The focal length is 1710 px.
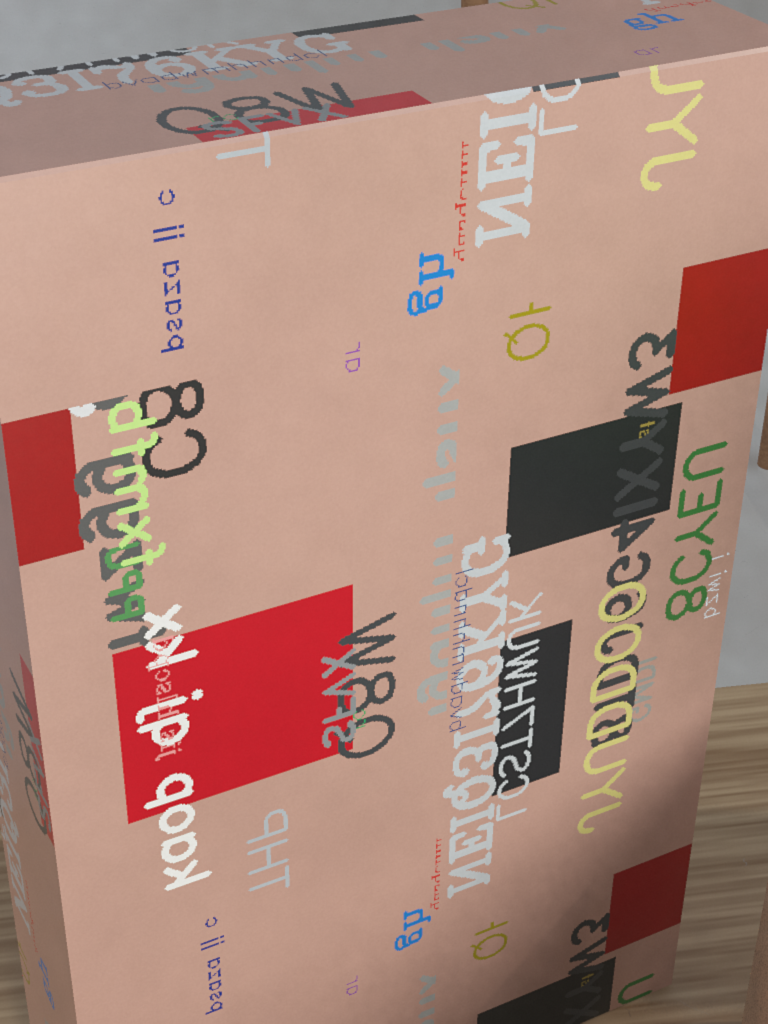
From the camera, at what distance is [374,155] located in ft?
1.085

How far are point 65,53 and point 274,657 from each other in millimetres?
3181

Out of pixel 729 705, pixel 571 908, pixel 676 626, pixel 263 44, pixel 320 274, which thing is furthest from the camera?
pixel 729 705

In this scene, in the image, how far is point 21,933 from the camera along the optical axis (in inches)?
17.87

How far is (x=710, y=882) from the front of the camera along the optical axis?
22.25 inches

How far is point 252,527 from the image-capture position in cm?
36.1

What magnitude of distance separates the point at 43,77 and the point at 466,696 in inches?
6.95

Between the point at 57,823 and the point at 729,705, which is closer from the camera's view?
the point at 57,823

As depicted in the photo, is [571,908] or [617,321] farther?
[571,908]

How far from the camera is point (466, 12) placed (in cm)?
38.3

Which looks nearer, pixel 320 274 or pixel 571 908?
pixel 320 274

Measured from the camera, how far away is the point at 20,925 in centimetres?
45.2

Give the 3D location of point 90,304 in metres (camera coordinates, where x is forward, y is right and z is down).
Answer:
(0.317, -0.055, -0.039)

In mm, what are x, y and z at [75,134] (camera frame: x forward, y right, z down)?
(316, -57, -70)

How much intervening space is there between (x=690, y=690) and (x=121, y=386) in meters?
0.200

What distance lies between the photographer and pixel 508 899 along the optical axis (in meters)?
0.467

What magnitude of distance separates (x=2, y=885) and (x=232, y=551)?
0.811ft

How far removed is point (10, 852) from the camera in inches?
17.20

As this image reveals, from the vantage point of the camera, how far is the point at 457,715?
42.1 cm

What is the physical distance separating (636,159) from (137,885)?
0.653ft

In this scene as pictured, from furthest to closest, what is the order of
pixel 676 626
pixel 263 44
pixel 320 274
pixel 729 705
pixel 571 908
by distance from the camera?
1. pixel 729 705
2. pixel 571 908
3. pixel 676 626
4. pixel 263 44
5. pixel 320 274

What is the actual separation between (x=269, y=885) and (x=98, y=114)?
0.634ft

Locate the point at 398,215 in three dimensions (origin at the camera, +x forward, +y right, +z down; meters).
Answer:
(0.340, 0.003, -0.059)
